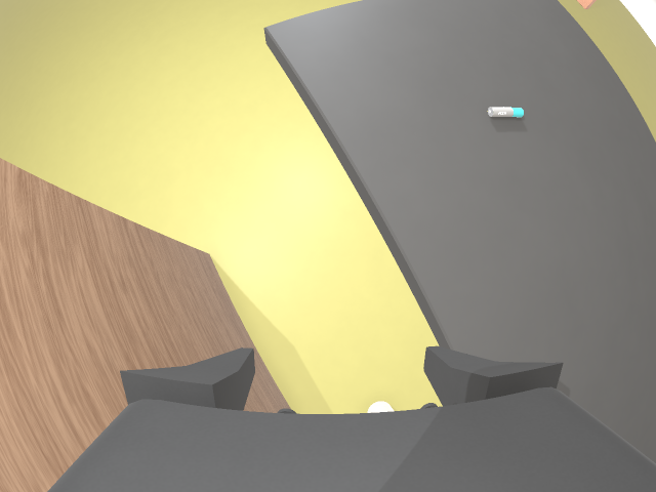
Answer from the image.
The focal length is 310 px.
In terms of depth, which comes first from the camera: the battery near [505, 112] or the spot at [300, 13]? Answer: Pretty sure it's the battery near [505, 112].
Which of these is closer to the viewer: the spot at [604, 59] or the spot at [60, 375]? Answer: The spot at [60, 375], I think.
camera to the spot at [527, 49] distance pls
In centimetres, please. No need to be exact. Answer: It's about 30 cm away.
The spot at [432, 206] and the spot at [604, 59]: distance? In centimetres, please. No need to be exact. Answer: It's about 49 cm.
